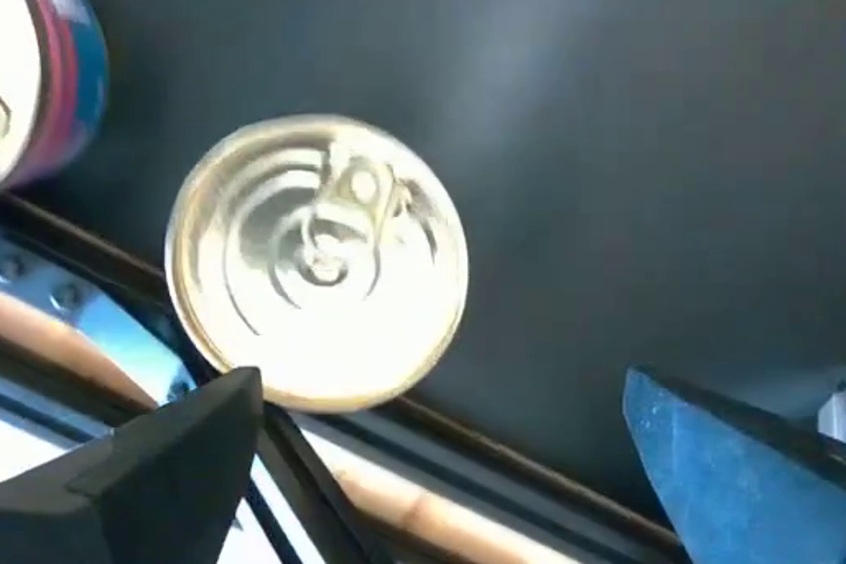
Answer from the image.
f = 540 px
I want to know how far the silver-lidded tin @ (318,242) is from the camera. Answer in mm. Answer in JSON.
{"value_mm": 153}
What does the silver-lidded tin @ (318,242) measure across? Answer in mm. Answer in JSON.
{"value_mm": 85}
